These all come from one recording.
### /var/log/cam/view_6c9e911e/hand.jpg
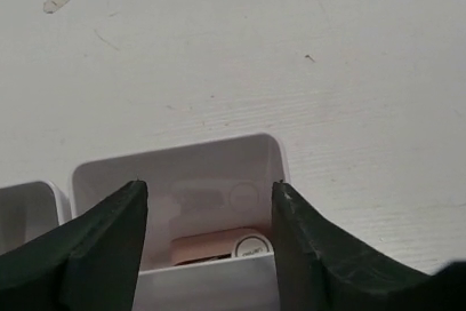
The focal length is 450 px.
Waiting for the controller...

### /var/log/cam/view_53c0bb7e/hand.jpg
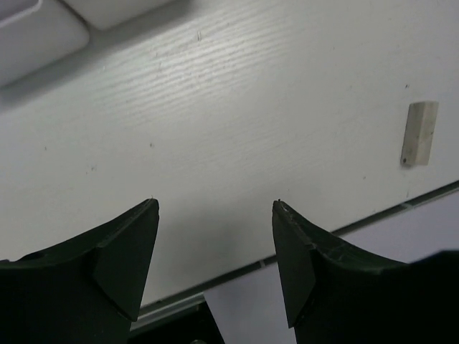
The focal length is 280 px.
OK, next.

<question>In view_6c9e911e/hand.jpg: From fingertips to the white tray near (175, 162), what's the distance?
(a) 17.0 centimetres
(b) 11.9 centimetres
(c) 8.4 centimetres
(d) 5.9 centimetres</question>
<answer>(d) 5.9 centimetres</answer>
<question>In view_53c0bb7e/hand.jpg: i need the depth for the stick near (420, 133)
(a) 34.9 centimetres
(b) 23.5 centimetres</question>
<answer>(b) 23.5 centimetres</answer>
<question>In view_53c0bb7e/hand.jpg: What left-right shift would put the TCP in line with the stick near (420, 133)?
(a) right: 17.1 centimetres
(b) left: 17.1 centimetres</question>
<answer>(a) right: 17.1 centimetres</answer>
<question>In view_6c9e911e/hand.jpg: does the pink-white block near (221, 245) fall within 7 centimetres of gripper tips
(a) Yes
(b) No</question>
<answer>(b) No</answer>
